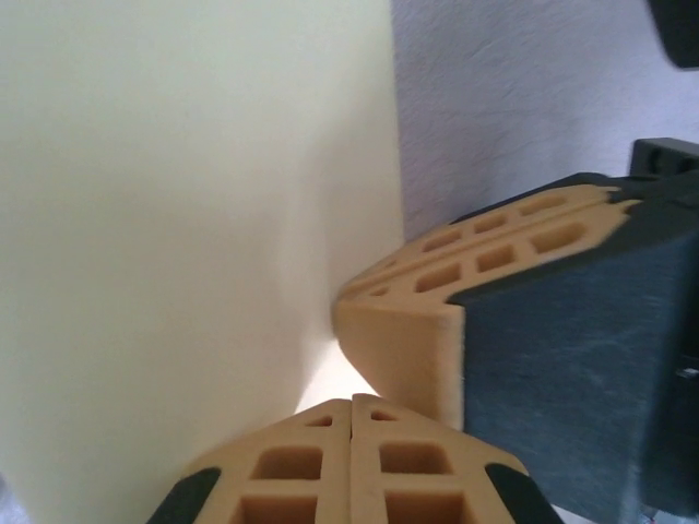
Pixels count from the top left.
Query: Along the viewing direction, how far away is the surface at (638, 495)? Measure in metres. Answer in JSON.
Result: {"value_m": 0.081}
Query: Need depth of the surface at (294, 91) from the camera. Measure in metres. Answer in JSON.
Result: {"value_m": 0.083}
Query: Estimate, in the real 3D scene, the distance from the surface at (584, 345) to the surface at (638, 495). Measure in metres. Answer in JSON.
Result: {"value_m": 0.038}
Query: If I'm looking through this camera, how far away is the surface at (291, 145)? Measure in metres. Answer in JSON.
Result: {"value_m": 0.086}
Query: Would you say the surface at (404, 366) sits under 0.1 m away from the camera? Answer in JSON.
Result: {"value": true}
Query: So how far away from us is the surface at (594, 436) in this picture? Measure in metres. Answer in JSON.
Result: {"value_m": 0.075}
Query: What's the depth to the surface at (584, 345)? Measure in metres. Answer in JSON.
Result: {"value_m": 0.069}
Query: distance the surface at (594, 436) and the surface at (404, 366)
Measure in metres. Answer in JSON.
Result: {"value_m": 0.036}
